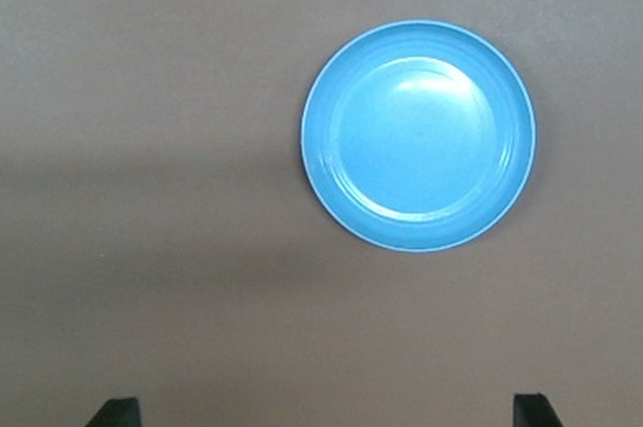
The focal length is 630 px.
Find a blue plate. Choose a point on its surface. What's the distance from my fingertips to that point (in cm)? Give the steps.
Where the fingertips would meet: at (329, 405), depth ≈ 16.4 cm
Blue plate: at (420, 116), depth ≈ 55.0 cm
Ahead = object depth − fingertip depth = 55.0 − 16.4 = 38.6 cm
Right of the fingertips ≈ 5.4 cm
Down from the fingertips ≈ -11.1 cm
Straight-line distance = √(ahead² + right² + down²) = √(38.6² + 5.4² + (-11.1)²) = 40.5 cm
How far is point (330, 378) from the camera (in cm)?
59.6
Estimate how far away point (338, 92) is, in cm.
54.6
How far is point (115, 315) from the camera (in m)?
0.594
